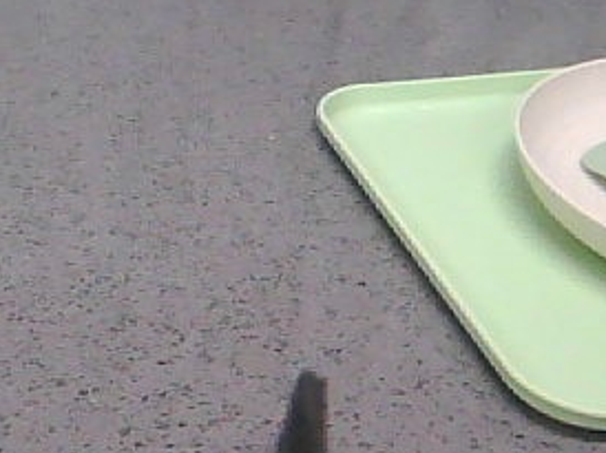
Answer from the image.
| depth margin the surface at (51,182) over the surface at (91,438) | 5.6 inches |
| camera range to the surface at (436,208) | 19.4 inches |
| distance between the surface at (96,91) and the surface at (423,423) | 11.5 inches |
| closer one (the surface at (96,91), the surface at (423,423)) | the surface at (423,423) |
